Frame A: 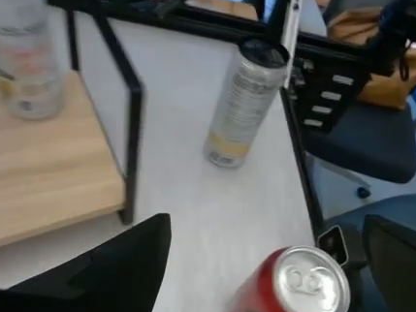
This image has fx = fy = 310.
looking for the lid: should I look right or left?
right
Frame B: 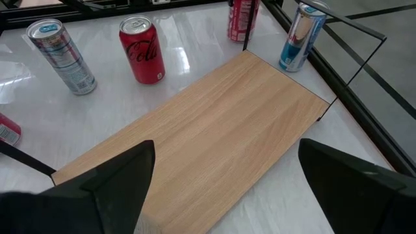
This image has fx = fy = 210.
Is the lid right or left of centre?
left
